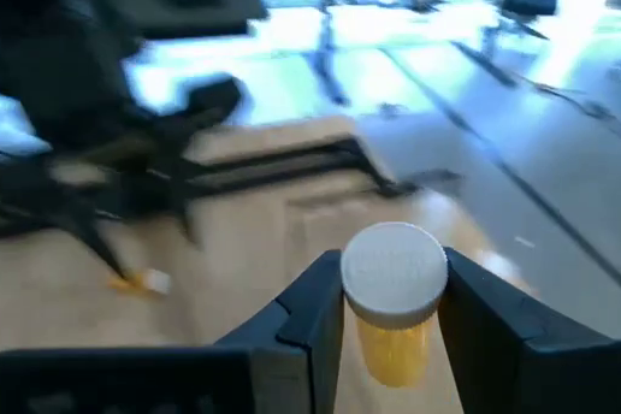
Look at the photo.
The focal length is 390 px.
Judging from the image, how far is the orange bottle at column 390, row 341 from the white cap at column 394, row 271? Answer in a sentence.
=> It comes to 0.021 m.
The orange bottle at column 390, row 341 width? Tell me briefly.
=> 0.020 m wide.
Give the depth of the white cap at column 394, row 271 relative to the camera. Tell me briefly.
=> Looks like 0.091 m.
